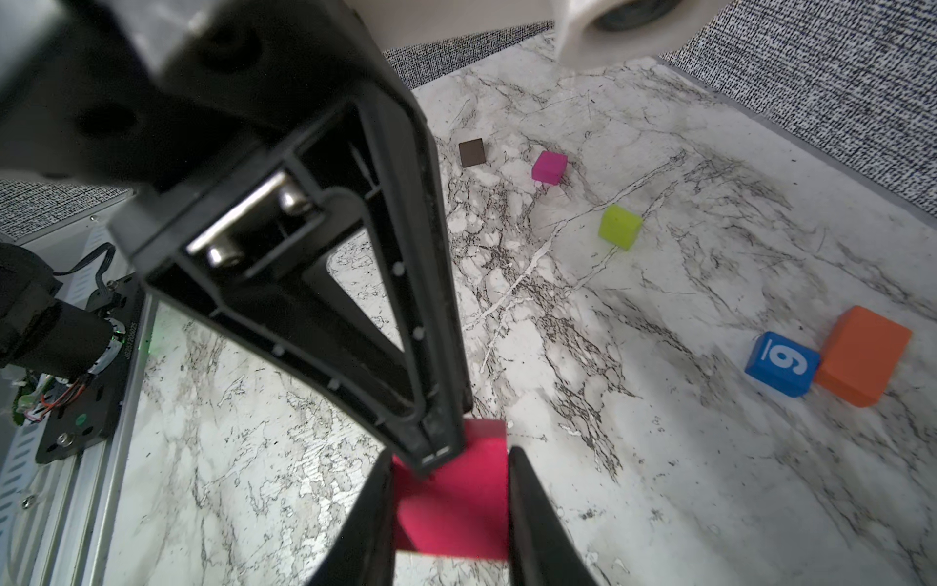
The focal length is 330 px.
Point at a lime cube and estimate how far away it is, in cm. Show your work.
Position in the image: (621, 225)
Edge pixels: (611, 243), (627, 210)
Apparent size = sqrt((627 - 611)**2 + (243 - 210)**2) = 37 px
Physical size ~ 3.1 cm
Depth = focal length * physical size / apparent size = 330 * 3.1 / 37 = 27.6 cm
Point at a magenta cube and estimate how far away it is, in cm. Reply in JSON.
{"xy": [550, 167], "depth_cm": 35.8}
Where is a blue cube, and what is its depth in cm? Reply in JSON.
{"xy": [782, 365], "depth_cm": 22.1}
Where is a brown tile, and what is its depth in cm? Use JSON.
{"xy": [472, 152], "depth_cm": 40.3}
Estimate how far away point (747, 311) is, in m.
0.257
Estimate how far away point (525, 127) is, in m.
0.425
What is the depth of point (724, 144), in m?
0.345
